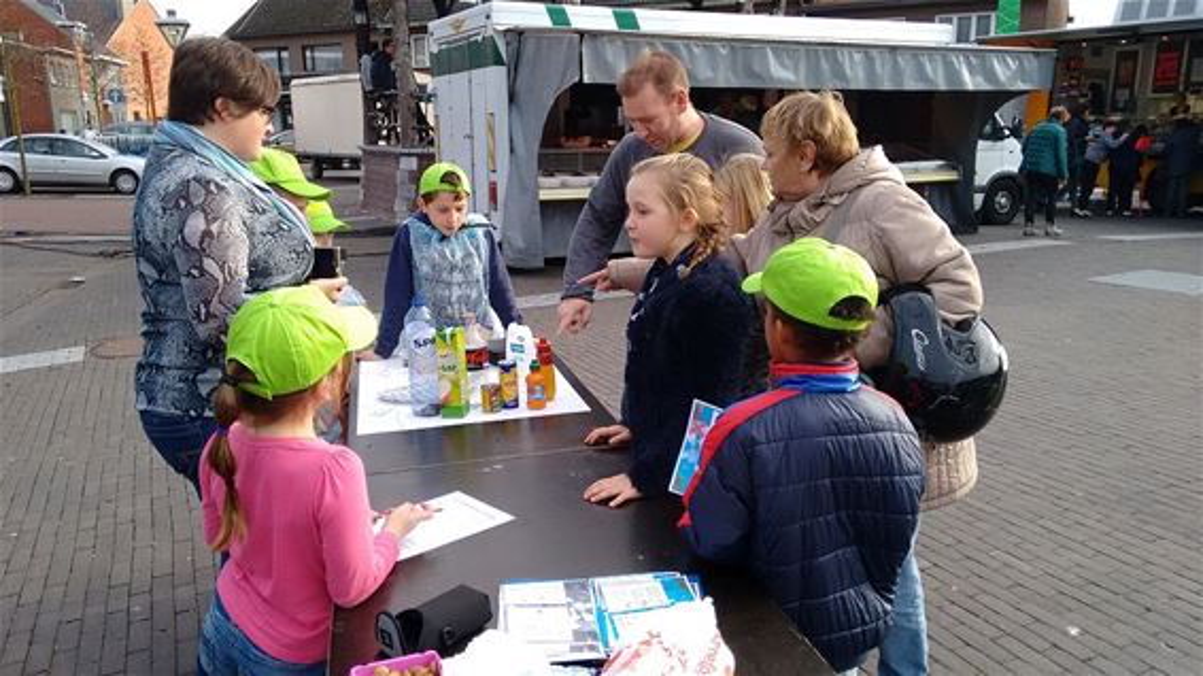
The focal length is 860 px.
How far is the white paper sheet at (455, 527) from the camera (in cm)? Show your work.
Edges: (396, 558), (513, 516)
Real size ≈ 31.1 cm
Size in pixels = √((513 − 396)² + (558 − 516)²) = 124 px
Depth = focal length × real size / size in pixels = 860 × 31.1 / 124 = 215.7 cm
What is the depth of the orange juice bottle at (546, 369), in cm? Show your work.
Edges: (540, 337), (554, 399)
Real size ≈ 22.8 cm
Size in pixels = √((554 − 540)² + (399 − 337)²) = 64 px
Depth = focal length × real size / size in pixels = 860 × 22.8 / 64 = 306.4 cm
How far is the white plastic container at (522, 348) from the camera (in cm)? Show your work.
Edges: (522, 324), (520, 374)
Real size ≈ 19.3 cm
Size in pixels = √((522 − 520)² + (374 − 324)²) = 50 px
Depth = focal length × real size / size in pixels = 860 × 19.3 / 50 = 332.0 cm
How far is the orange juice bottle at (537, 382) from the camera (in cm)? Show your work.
Edges: (535, 359), (537, 410)
Real size ≈ 17.8 cm
Size in pixels = √((537 − 535)² + (410 − 359)²) = 51 px
Depth = focal length × real size / size in pixels = 860 × 17.8 / 51 = 300.2 cm
